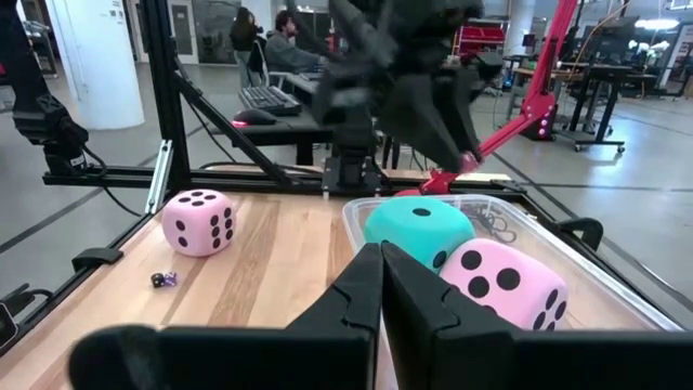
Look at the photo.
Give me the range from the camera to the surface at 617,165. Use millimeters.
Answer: 3736
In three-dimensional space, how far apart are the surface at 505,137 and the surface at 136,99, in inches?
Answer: 161.6
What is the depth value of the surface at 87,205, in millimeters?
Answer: 2557
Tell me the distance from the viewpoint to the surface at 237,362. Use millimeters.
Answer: 36
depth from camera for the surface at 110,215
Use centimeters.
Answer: 243.7
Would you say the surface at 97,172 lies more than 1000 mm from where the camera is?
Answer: No
